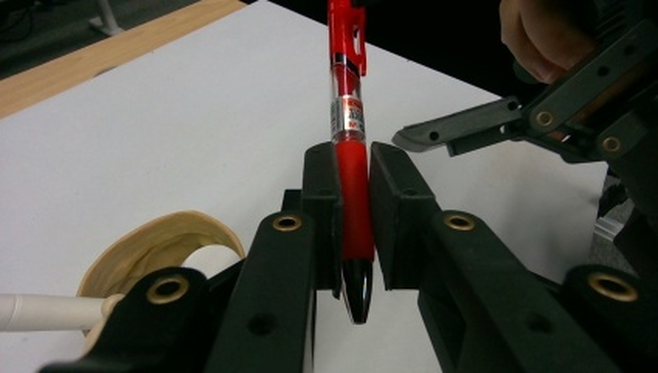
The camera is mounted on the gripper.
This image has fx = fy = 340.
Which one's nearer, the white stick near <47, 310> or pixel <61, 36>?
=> white stick near <47, 310>
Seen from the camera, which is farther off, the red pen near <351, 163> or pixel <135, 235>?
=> pixel <135, 235>
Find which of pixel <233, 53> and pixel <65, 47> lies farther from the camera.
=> pixel <65, 47>
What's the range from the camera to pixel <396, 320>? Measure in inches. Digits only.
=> 9.0
